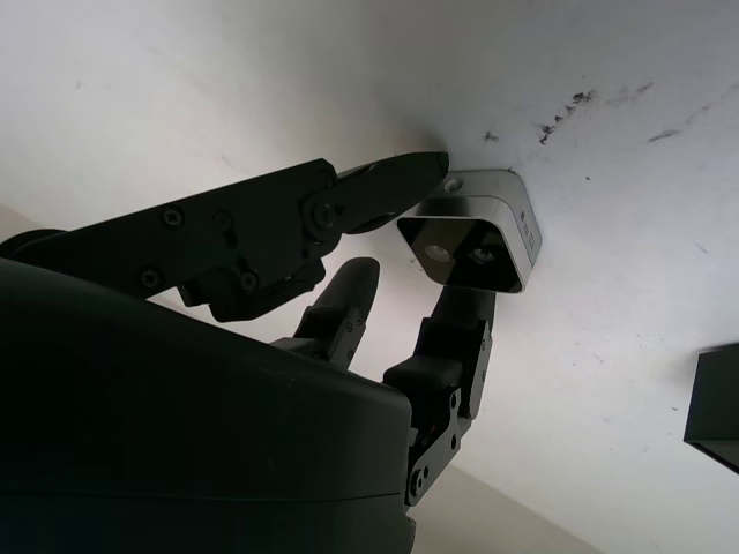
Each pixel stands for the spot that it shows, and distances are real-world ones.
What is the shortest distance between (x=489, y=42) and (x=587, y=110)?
31mm

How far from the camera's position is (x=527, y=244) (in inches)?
5.99

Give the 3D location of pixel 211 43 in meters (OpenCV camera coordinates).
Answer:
(-0.064, -0.090, 0.173)

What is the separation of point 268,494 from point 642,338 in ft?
0.57

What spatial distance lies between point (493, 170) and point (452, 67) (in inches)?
1.49

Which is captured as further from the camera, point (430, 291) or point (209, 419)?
point (430, 291)

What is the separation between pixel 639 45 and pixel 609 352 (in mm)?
145

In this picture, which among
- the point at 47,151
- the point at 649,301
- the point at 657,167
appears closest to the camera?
the point at 657,167

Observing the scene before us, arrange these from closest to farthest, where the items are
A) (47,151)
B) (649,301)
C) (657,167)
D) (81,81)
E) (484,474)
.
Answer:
(657,167), (649,301), (81,81), (47,151), (484,474)

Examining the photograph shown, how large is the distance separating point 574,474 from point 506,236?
34.8 centimetres

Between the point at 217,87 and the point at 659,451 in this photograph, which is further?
the point at 659,451

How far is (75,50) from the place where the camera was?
228 millimetres

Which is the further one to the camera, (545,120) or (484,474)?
(484,474)

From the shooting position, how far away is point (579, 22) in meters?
0.10

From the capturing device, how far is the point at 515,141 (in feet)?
0.46

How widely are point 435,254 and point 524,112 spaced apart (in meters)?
0.05

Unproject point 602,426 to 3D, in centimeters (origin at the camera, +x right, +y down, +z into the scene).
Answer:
(13.9, 9.3, 28.2)

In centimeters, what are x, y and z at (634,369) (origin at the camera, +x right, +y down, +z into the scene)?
(11.8, 4.2, 20.9)

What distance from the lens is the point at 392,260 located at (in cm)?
24.1

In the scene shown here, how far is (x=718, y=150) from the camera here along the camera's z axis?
110mm

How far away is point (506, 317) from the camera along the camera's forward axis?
23.0 cm

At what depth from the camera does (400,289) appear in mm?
265

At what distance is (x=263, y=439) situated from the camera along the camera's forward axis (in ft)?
0.21
